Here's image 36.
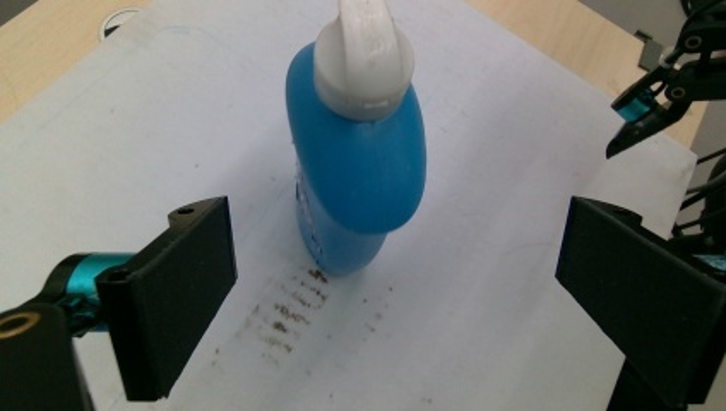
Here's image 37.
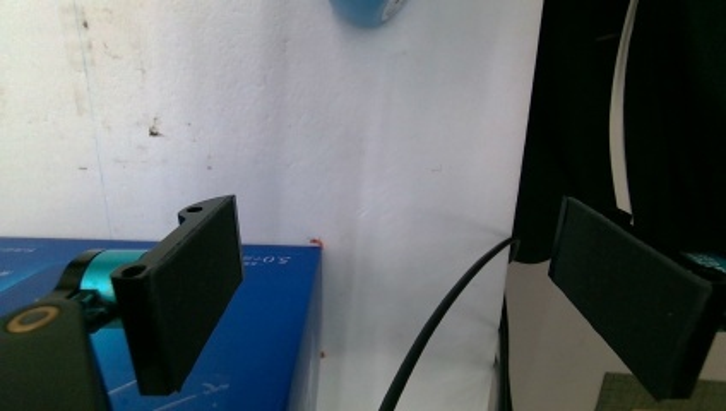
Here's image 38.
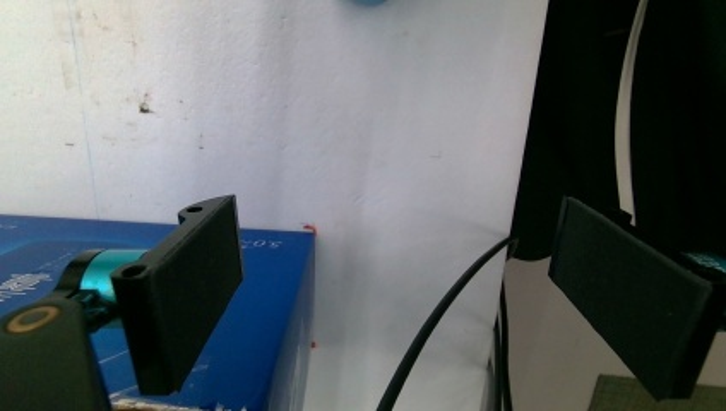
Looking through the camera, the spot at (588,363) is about 1062 mm away.
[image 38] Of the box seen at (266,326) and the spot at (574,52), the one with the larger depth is the spot at (574,52).
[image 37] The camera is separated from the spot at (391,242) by 277 mm.
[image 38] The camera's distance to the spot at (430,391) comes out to 304 mm.
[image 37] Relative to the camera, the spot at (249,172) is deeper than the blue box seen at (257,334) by 92 mm.
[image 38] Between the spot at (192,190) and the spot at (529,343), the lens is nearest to the spot at (192,190).
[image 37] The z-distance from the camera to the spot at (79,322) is 59 mm.
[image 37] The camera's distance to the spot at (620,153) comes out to 351 mm.
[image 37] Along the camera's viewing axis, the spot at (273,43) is 241 mm out.
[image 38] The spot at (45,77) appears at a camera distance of 237 mm.
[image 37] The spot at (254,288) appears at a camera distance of 210 mm.
